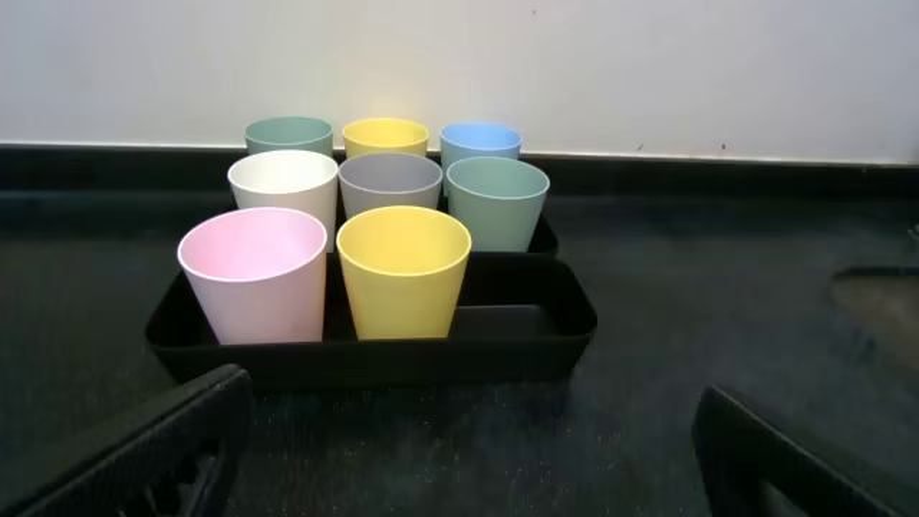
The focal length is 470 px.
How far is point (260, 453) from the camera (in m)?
0.239
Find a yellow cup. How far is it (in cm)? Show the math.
Pixel: (404, 243)
Endpoints: (404, 207), (404, 338)
Apparent span = 338 - 207 = 131 px
Physical span ≈ 8.0 cm
Depth = focal length * physical span / apparent span = 470 * 8.0 / 131 = 28.7 cm
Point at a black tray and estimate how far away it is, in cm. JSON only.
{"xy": [524, 320], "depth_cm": 34.0}
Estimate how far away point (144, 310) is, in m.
0.328
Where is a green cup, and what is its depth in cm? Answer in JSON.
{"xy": [483, 181], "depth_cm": 37.0}
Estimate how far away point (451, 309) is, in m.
0.276
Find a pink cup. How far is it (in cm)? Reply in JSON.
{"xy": [250, 253], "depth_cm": 27.4}
